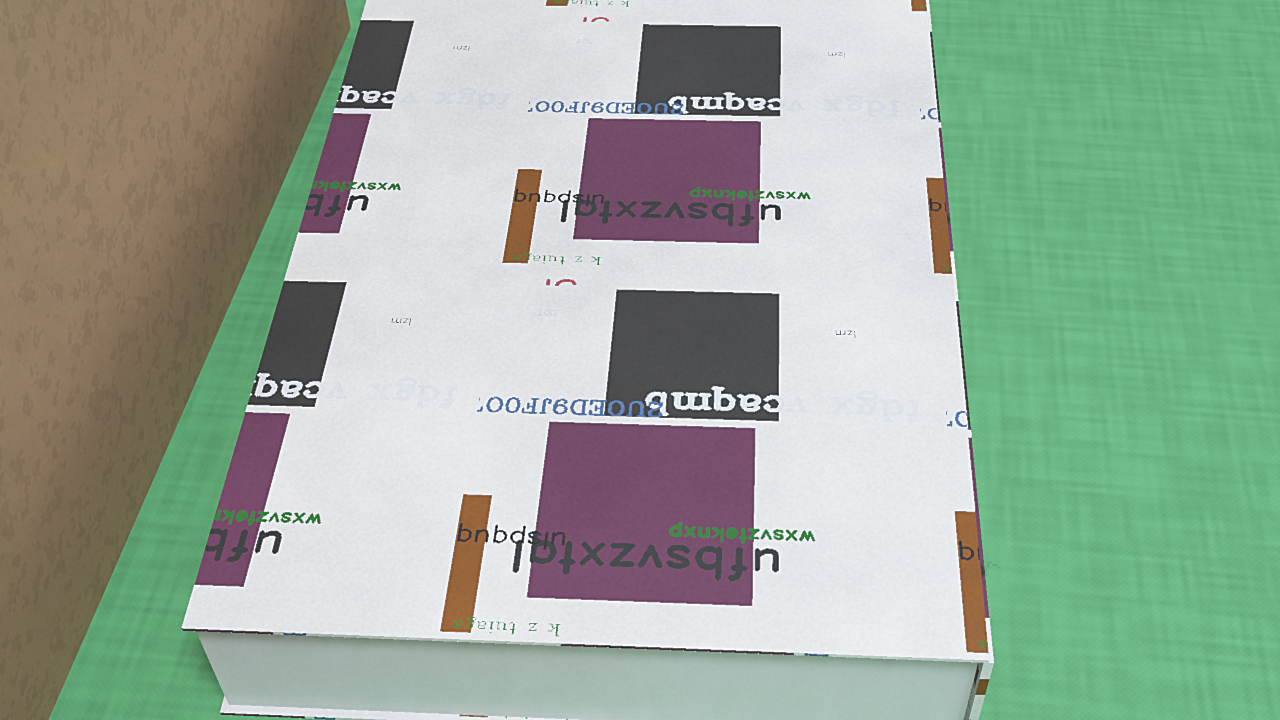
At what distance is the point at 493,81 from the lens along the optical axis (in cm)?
43.9

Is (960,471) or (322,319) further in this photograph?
(322,319)

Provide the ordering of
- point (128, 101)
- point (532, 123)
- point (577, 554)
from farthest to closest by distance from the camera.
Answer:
1. point (532, 123)
2. point (128, 101)
3. point (577, 554)

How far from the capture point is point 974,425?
39.9cm

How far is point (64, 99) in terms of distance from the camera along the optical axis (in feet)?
1.092

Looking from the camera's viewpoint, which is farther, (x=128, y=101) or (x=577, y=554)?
(x=128, y=101)

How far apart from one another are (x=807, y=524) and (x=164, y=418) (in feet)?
0.553

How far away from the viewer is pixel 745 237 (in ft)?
1.297

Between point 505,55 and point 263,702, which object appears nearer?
point 263,702

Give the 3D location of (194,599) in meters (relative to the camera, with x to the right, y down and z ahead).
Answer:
(-0.093, 0.050, 0.328)

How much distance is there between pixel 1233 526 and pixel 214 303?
266 millimetres

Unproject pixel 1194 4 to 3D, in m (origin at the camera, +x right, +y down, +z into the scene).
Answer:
(0.180, -0.115, 0.513)

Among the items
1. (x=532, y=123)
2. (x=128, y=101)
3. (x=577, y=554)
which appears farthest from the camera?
(x=532, y=123)

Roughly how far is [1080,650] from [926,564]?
0.053 metres

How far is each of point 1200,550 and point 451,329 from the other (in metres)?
0.185

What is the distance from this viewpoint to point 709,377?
365 mm

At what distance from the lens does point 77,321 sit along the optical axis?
348 millimetres

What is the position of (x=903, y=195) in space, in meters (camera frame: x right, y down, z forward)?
(0.067, -0.042, 0.404)

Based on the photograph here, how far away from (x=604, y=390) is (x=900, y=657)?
0.093m

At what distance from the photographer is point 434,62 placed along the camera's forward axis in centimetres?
44.5

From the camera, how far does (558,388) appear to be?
36.4 centimetres

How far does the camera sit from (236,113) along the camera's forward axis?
0.427 metres

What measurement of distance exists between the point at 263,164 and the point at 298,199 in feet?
0.055
